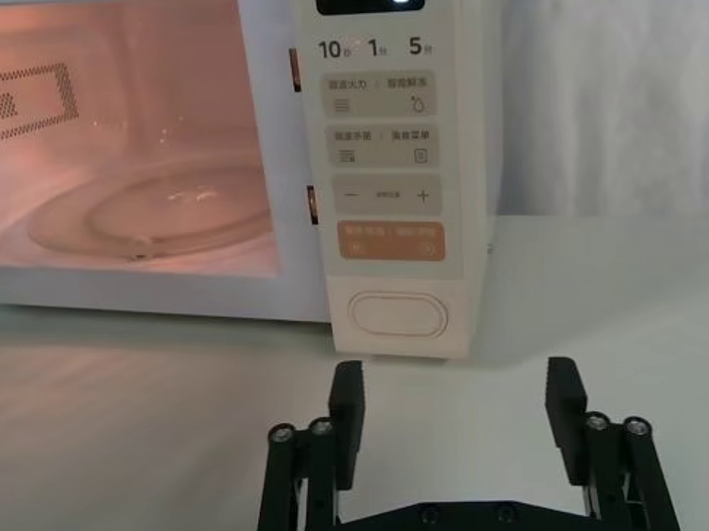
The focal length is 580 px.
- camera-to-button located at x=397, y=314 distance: 32.4 cm
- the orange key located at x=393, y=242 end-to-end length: 5.8 cm
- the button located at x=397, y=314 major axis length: 5.7 cm
